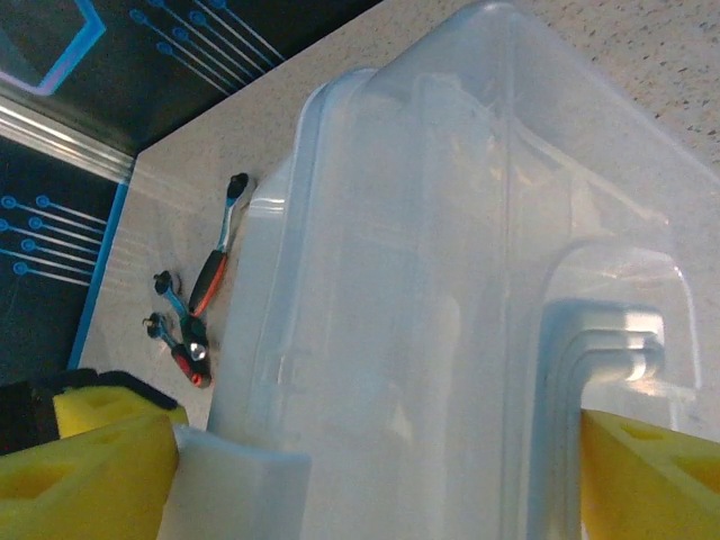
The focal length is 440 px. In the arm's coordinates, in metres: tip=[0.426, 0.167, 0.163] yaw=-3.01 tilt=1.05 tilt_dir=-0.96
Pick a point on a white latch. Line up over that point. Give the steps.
White latch: pixel (236, 495)
Spot straight below the gripper: (575, 454)
Error right in the image ≈ -0.016 m
Error up in the image ≈ -0.011 m
Image right, in the arm's axes = (cos(yaw), sin(yaw)) = (cos(-3.01), sin(-3.01)) = (-0.991, -0.131)
Image up, in the arm's axes = (-sin(yaw), cos(yaw)) = (0.131, -0.991)
Move = error right * image right + error up * image up = -0.016 * (-0.991, -0.131) + (-0.011) * (0.131, -0.991) = (0.014, 0.013) m
Goal = tip + move = (0.426, 0.167) + (0.014, 0.013) = (0.440, 0.180) m
Distance to move = sqrt(0.014^2 + 0.013^2) = 0.019 m
Lined up before moving (within 0.02 m)? 0.019 < 0.02, so yes
